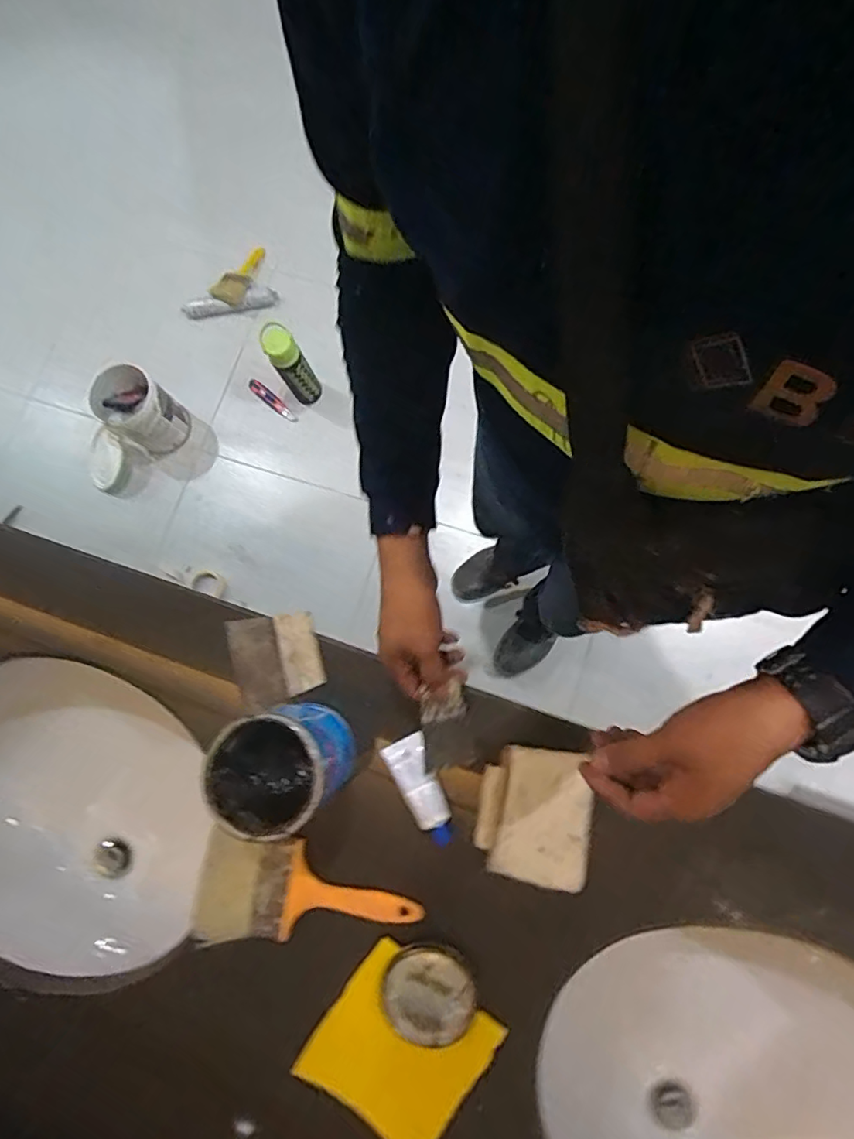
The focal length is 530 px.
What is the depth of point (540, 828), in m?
0.536
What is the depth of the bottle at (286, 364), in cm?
143.7
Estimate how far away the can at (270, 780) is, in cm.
51.9
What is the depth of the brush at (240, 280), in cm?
160.5
